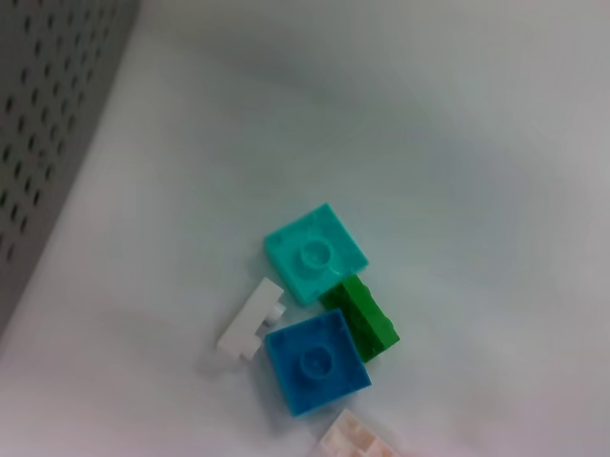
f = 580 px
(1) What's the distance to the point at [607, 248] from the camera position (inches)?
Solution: 10.5in
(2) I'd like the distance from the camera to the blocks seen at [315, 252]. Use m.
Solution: 0.237m
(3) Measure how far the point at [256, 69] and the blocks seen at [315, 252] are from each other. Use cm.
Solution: 9.6cm
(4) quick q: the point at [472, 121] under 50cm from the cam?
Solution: yes
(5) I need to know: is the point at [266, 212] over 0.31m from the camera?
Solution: no
